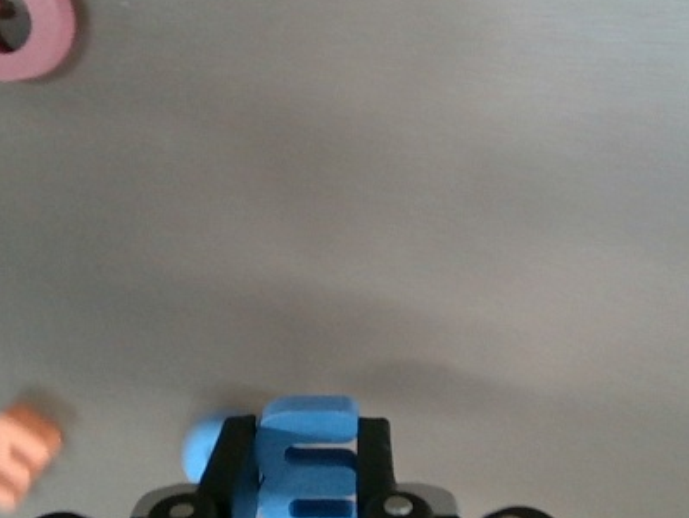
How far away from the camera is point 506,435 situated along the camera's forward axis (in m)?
0.201

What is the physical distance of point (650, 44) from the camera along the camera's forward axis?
158 millimetres

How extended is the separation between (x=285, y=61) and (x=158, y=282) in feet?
0.242

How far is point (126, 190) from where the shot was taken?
18.5 centimetres

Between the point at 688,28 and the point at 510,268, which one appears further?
the point at 510,268

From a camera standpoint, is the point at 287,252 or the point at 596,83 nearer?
the point at 596,83

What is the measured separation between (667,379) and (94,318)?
0.166 meters

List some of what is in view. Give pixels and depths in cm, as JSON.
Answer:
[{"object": "flat blue letter", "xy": [309, 492], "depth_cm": 15.5}]

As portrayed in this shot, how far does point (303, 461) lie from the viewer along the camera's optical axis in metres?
0.155

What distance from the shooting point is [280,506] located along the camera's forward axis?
0.157 meters

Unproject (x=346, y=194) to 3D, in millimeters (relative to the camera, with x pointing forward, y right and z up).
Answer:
(179, 0, 18)

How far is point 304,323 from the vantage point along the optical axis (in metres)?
0.194

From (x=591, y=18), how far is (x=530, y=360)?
0.094m

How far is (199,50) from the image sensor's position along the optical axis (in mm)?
169

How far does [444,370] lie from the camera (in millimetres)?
195

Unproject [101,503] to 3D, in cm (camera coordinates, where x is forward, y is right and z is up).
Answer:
(22.5, -8.0, -8.0)

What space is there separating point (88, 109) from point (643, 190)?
0.486 feet

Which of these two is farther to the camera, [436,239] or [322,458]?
[436,239]
